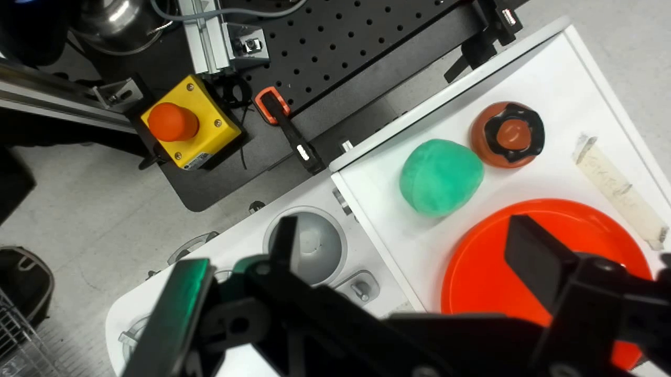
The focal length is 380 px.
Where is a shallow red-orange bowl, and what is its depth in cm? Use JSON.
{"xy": [488, 277], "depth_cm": 35.4}
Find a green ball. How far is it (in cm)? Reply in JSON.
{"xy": [442, 176], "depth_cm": 29.8}
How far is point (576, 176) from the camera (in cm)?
35.3
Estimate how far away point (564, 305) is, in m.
0.093
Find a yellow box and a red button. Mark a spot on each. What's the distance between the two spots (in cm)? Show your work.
Yellow box: at (207, 138), depth ≈ 41.1 cm
Red button: at (172, 122), depth ≈ 36.7 cm
Difference in the image plane ≈ 2.2 cm
Depth difference = 41.1 − 36.7 = 4.4 cm
Distance = √(difference in the image plane² + depth difference²) = √(2.2² + 4.4²) = 4.9 cm
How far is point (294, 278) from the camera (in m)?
0.110
